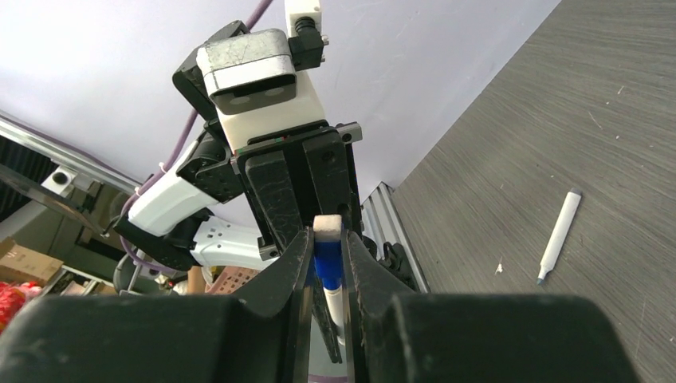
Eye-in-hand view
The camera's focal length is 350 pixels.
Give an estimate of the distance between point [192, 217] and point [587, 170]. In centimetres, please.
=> 50.1
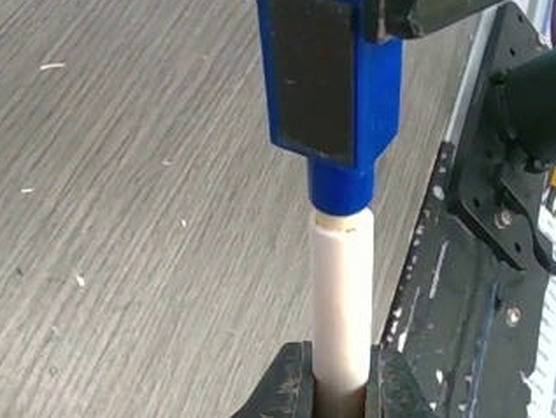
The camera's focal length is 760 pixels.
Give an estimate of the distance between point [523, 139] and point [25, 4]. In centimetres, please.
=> 28.6
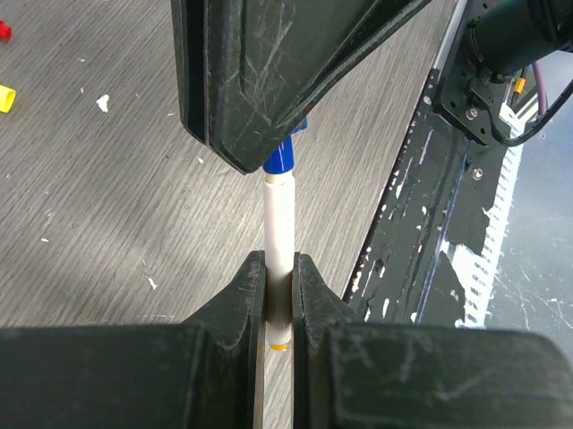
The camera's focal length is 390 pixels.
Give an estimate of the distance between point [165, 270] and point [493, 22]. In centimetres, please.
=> 35.0
